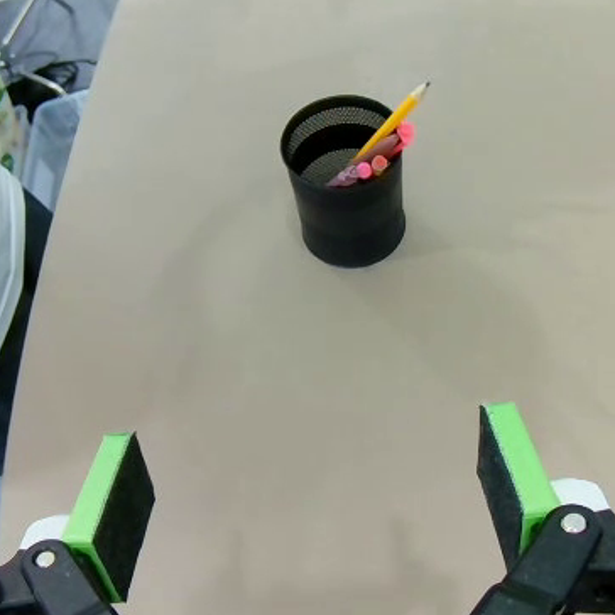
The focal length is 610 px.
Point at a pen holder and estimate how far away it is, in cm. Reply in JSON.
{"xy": [353, 225], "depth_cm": 41.8}
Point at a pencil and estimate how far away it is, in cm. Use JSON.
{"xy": [387, 127], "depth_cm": 35.6}
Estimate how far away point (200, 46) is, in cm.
62.8
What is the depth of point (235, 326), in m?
0.452
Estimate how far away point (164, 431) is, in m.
0.419
